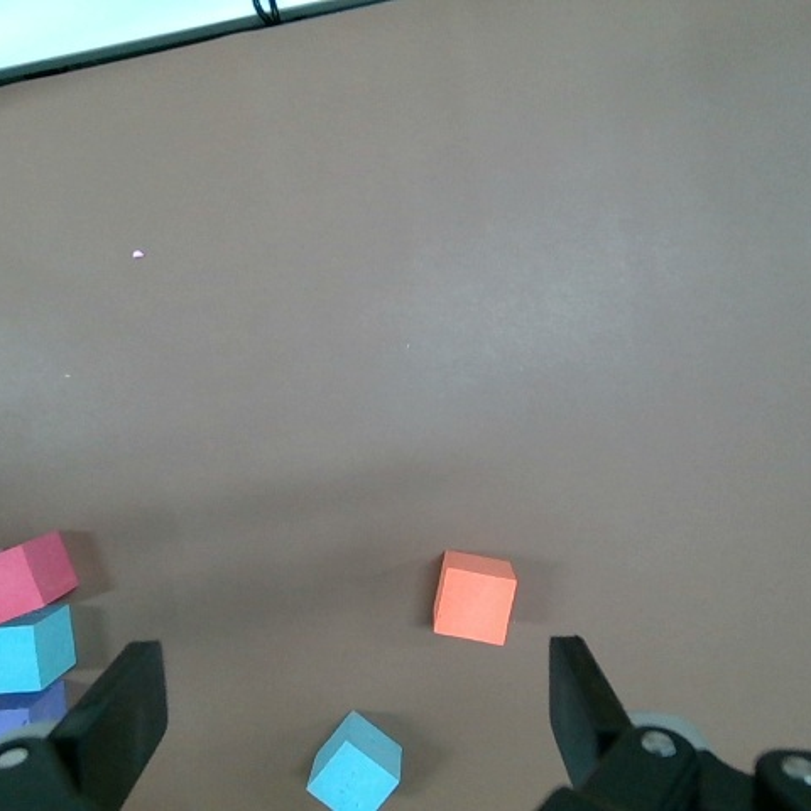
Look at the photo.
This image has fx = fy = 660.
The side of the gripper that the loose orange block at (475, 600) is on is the right.
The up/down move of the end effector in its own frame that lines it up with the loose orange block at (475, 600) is 15.2 cm down.
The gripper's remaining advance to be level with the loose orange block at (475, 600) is 38.4 cm.
